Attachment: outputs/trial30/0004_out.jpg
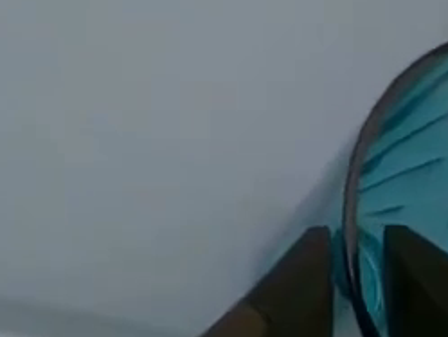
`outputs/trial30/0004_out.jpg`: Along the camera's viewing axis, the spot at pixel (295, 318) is 3 in out.
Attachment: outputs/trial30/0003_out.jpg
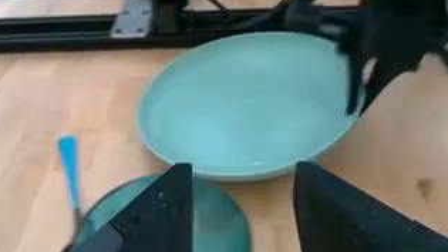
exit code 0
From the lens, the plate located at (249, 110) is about 21 in away.
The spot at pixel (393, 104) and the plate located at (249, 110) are 7 in apart.
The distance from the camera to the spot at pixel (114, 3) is 29 in.
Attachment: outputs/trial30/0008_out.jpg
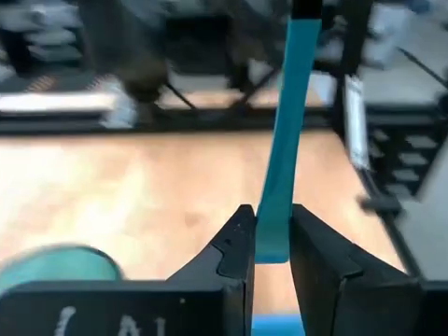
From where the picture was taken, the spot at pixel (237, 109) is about 23 in away.
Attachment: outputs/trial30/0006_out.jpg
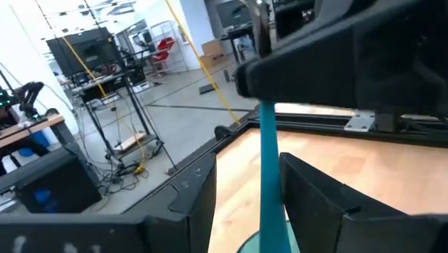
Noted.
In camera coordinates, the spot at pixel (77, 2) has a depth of 163 in.
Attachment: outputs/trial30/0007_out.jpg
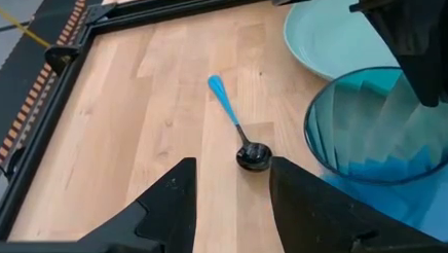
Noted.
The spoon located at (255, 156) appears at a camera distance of 15 in.
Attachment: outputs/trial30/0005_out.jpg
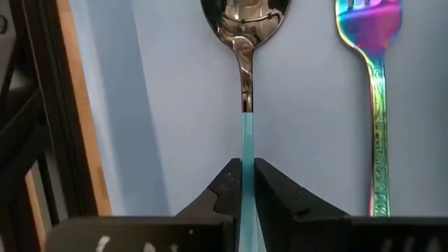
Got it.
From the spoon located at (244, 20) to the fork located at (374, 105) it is 3 in.
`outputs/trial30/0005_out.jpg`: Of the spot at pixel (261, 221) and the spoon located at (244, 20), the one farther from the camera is the spoon located at (244, 20).
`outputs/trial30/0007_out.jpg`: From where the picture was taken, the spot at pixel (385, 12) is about 8 in away.
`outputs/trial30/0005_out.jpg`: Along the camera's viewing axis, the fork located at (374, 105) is 4 in out.
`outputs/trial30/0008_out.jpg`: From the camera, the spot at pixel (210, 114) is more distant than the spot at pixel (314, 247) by 21 in.
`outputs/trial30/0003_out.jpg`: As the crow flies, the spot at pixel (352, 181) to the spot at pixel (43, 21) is 20 in.
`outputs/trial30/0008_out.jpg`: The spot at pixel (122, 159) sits 21 in from the camera.
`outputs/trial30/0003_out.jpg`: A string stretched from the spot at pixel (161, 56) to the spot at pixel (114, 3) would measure 7 in.
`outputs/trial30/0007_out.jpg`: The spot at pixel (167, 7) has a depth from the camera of 25 in.
